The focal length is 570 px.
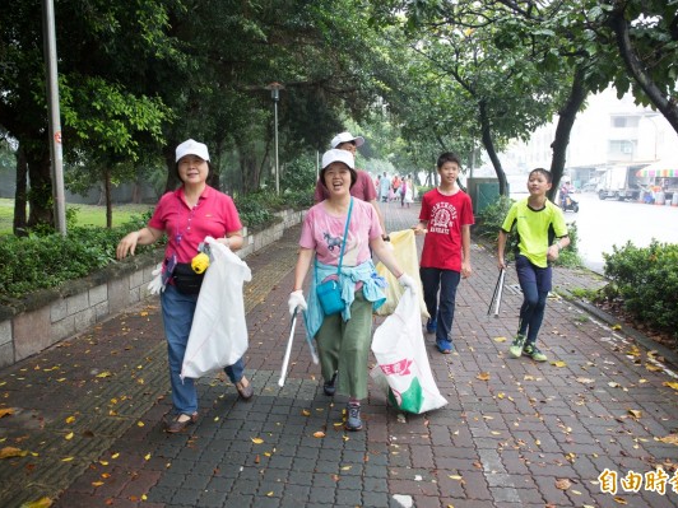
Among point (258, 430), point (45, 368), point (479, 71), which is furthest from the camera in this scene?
point (479, 71)

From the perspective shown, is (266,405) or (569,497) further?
(266,405)

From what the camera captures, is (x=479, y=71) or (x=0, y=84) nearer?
(x=0, y=84)

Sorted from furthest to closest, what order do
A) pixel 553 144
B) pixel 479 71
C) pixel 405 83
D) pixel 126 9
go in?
pixel 405 83 > pixel 479 71 > pixel 553 144 > pixel 126 9

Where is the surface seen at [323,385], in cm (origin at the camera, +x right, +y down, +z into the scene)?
(-13, 109, 470)

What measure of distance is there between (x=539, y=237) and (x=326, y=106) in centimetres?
1502

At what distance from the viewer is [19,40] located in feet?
26.6

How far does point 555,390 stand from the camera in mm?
4626

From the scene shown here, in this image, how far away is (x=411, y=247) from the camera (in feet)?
19.7

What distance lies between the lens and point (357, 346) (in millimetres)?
3832

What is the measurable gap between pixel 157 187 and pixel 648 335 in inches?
1111

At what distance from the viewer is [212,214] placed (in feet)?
12.4

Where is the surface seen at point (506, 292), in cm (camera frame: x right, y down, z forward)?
(250, 57, 853)

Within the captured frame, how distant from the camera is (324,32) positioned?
12.6 meters

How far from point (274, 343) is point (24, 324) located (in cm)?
232

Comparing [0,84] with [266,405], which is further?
[0,84]

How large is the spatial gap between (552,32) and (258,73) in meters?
9.29

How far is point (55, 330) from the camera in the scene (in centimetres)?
555

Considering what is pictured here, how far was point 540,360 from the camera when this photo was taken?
17.5ft

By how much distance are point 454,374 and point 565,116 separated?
7.90 metres

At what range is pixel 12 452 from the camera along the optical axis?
11.1 ft

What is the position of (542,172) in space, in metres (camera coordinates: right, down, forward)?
(1.88, -0.76, 5.29)

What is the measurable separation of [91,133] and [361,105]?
1158 centimetres
